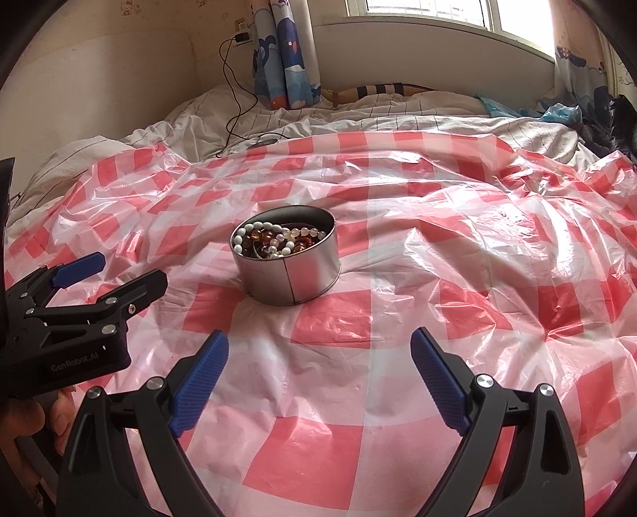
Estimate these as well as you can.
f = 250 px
What's the depth of the point at (373, 407) in this frame? 130 mm.
At what distance from the camera does the point at (250, 170) appear? 426 mm.
What's the camera depth reading for the point at (254, 393)? 150 mm.
